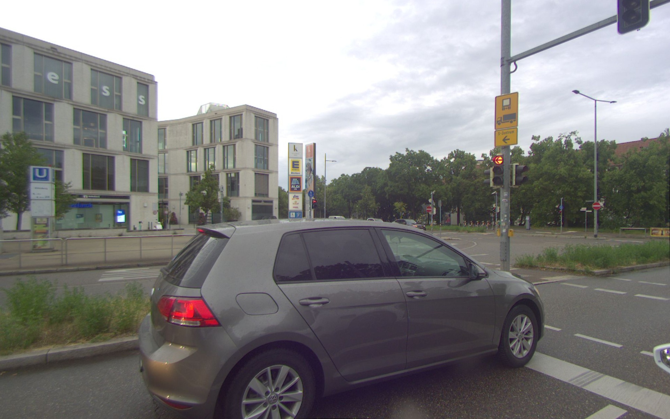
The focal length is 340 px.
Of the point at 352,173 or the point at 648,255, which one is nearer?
the point at 648,255

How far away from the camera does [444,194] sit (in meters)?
58.2

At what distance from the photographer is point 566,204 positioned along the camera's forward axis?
47.6 m

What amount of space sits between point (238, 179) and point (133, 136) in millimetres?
13776

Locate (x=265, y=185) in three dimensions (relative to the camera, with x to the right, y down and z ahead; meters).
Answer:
(-10.84, -3.79, 51.60)

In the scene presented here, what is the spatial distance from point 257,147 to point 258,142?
457 centimetres

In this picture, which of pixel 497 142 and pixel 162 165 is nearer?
pixel 497 142

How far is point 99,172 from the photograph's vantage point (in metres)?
37.8

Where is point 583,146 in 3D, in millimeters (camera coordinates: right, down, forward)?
(38317, -9841, 53518)

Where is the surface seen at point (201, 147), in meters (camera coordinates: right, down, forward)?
(-20.83, -9.58, 52.74)

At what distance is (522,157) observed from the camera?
6032cm

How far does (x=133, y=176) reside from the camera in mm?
36600

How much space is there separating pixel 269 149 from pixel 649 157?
48.2 meters

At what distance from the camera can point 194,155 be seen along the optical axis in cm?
5386

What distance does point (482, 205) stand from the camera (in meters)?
56.7

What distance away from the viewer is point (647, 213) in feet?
141

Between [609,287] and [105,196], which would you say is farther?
[105,196]

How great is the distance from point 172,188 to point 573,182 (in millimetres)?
59510

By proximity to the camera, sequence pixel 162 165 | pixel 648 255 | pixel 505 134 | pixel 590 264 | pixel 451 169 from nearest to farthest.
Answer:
pixel 505 134 → pixel 590 264 → pixel 648 255 → pixel 162 165 → pixel 451 169

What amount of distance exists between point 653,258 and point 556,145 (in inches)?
1692

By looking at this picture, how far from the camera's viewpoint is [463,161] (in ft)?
242

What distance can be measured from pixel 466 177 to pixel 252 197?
1504 inches

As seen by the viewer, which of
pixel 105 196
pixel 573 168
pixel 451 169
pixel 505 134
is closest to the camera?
pixel 505 134
